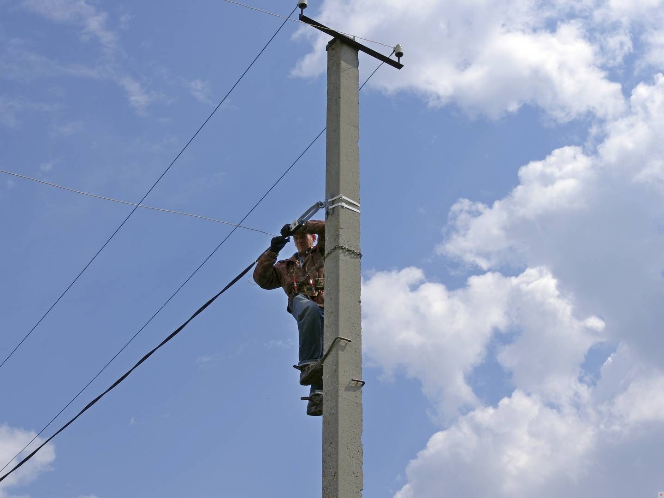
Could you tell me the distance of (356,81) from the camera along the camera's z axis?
7748mm

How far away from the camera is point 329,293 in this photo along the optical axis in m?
6.84

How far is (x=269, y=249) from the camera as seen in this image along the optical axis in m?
8.46

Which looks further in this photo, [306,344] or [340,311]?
[306,344]

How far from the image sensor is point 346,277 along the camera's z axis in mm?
6833

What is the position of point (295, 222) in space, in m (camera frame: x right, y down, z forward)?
(-0.30, -0.21, 7.83)

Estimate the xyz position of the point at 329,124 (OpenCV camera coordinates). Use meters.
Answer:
(-0.02, -0.98, 7.54)

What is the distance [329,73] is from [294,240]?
175 centimetres

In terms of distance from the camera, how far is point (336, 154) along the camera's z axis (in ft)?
24.1

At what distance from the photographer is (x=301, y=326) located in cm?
803

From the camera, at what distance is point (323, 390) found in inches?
265

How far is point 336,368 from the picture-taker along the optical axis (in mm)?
6477

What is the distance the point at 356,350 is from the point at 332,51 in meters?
2.59

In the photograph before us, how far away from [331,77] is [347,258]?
1.66 meters

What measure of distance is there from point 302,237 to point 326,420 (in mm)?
2653

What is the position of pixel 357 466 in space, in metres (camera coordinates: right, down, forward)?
(0.16, 1.41, 6.23)

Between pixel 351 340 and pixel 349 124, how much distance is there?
5.99 feet

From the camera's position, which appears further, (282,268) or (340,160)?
(282,268)

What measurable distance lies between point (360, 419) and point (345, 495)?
0.53 m

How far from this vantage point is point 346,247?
6.96m
